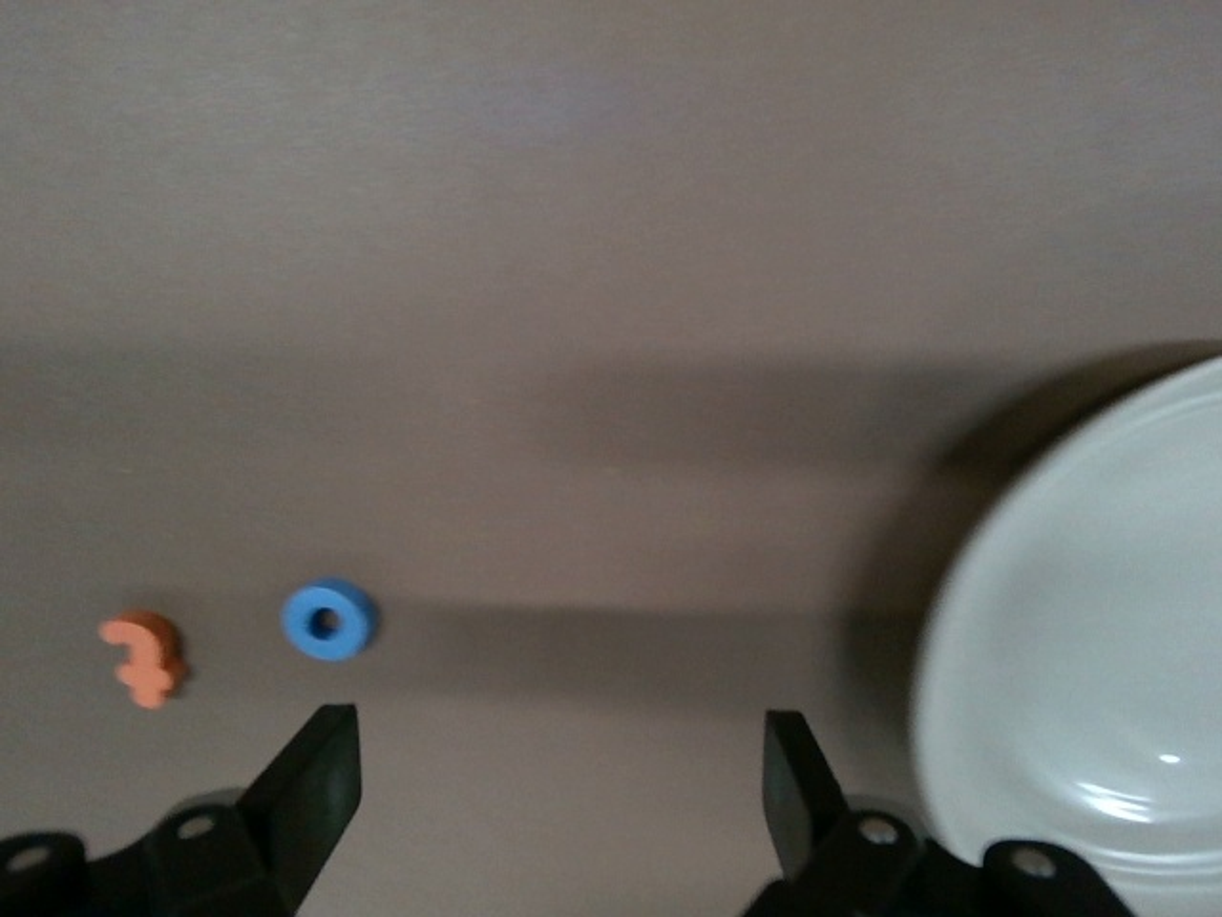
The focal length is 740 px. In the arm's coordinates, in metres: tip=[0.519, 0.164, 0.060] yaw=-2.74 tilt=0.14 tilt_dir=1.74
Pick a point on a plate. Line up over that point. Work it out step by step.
Plate: pixel (1066, 707)
Spot straight below the gripper: (584, 603)
Error right in the image ~ 0.150 m
Error up in the image ~ -0.035 m
Image right, in the arm's axes = (cos(yaw), sin(yaw)) = (cos(-2.74), sin(-2.74)) = (-0.920, -0.391)
Image up, in the arm's axes = (-sin(yaw), cos(yaw)) = (0.391, -0.920)
Move = error right * image right + error up * image up = 0.150 * (-0.920, -0.391) + (-0.035) * (0.391, -0.920) = (-0.152, -0.026) m
New position = tip + move = (0.519, 0.164) + (-0.152, -0.026) = (0.367, 0.138) m
Length of the move = sqrt((-0.152)**2 + (-0.026)**2) = 0.154 m
Lined up already (within 0.02 m)? 0.154 >= 0.02, so no
